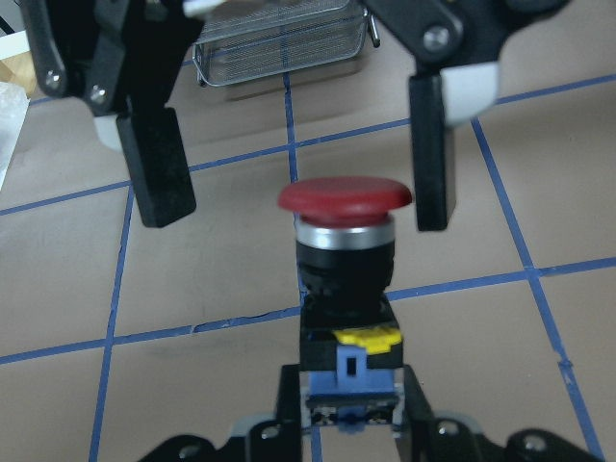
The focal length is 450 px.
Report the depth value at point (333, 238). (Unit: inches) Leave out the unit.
4.7
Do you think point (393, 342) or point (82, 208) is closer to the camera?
point (393, 342)
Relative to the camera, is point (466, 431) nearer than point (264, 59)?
yes
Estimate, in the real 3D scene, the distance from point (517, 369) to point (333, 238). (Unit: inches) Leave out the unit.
14.7
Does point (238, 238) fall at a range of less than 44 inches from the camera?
yes
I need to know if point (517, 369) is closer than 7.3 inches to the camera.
no
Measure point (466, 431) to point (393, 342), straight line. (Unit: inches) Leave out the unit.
1.1
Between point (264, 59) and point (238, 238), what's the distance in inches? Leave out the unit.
12.4
